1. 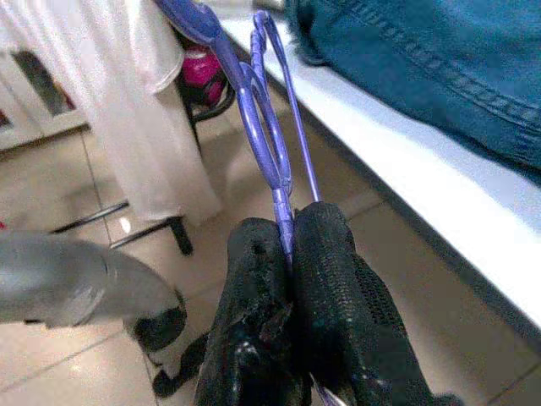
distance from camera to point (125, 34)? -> 25.7 in.
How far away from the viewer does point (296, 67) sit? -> 12.2 in.
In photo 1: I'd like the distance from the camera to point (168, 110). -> 29.1 in.
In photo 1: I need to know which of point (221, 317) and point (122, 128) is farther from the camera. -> Point (122, 128).
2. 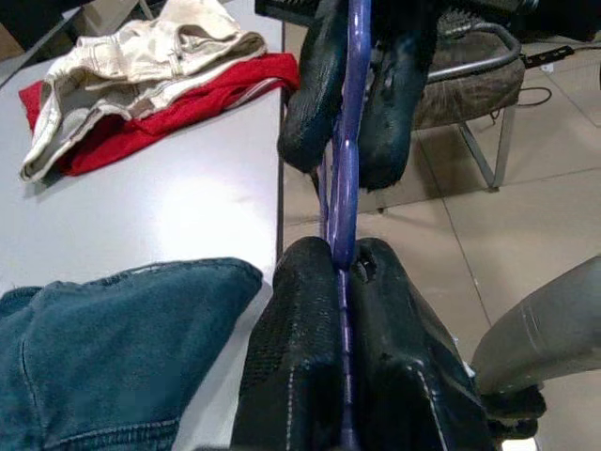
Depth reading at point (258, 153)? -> 17.4 in.
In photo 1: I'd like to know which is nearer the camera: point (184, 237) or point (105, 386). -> Point (105, 386).
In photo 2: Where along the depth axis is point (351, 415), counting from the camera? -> 2.6 in.
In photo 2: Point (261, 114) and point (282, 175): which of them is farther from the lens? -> Point (261, 114).
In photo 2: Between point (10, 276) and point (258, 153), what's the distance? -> 12.0 in.
